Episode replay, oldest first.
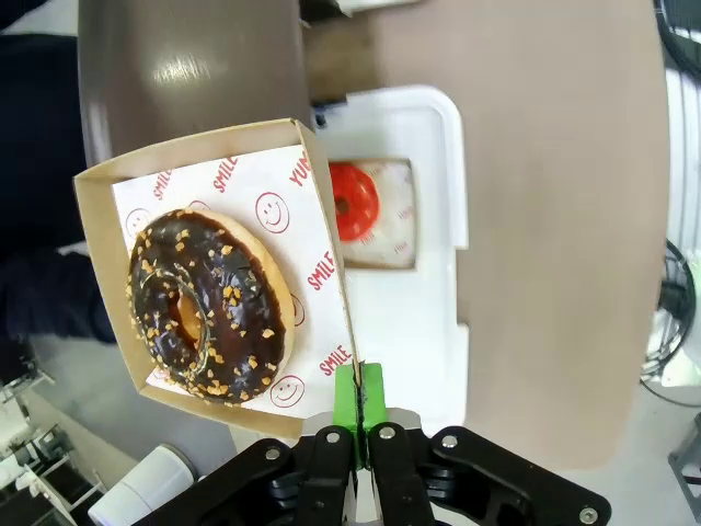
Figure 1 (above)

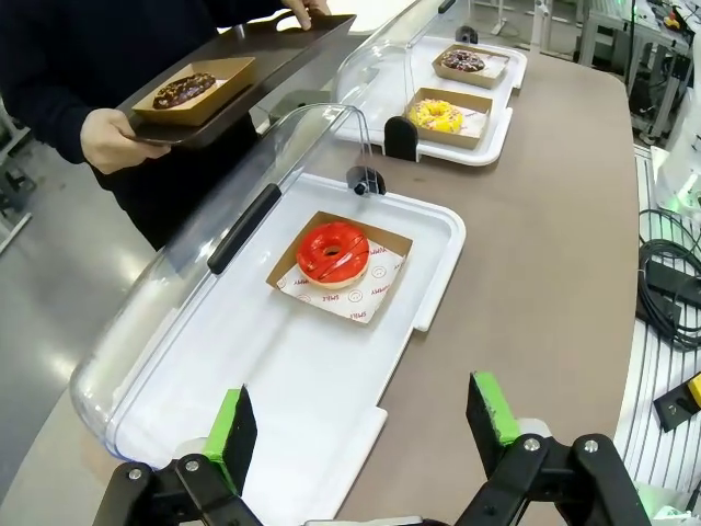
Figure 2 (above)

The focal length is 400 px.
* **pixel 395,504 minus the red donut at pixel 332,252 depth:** -5.8 inches
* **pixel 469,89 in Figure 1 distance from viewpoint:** 15.8 inches
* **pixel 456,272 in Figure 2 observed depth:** 19.5 inches
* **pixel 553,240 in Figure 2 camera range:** 19.8 inches
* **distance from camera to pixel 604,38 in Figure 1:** 12.7 inches
